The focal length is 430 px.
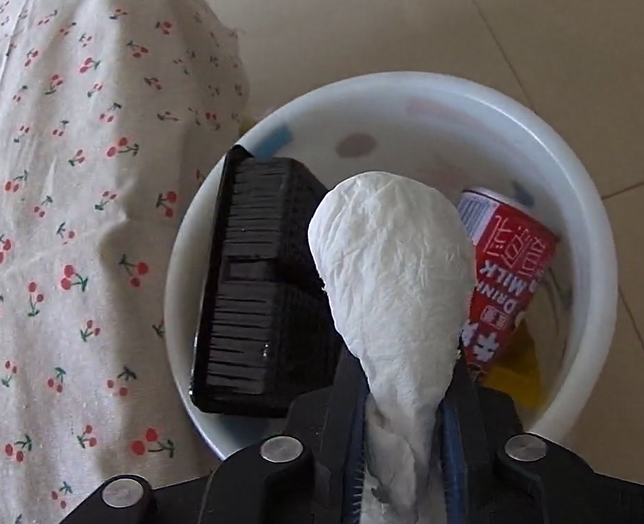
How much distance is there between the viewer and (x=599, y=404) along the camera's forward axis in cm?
41.8

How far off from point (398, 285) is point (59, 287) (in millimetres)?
196

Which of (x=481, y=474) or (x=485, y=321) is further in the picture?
(x=485, y=321)

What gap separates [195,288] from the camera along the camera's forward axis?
0.747ft

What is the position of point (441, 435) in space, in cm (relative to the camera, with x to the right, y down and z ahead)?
(2.2, 3.3, 9.0)

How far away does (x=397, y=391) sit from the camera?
95mm

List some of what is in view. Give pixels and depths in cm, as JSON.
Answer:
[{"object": "black ribbed tray", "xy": [261, 289], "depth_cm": 19.7}, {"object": "bin", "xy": [581, 193], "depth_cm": 16.9}, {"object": "red can", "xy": [506, 274], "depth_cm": 19.9}, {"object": "white tissue", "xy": [393, 267], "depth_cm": 10.2}]

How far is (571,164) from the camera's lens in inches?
6.85

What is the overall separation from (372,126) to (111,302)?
15.3 cm

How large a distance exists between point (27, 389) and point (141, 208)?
111 mm

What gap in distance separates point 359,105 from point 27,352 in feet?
0.69

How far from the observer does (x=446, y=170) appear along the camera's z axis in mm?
260

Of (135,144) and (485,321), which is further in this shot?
(135,144)

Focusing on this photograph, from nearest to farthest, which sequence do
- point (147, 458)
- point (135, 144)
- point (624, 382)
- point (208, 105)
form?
point (147, 458) < point (135, 144) < point (208, 105) < point (624, 382)

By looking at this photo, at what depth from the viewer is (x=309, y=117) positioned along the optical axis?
0.23 meters

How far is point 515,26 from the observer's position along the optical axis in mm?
572

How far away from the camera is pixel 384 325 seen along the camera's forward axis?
0.10 metres

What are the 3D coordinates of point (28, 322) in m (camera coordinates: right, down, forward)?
(-0.153, 0.034, 0.227)
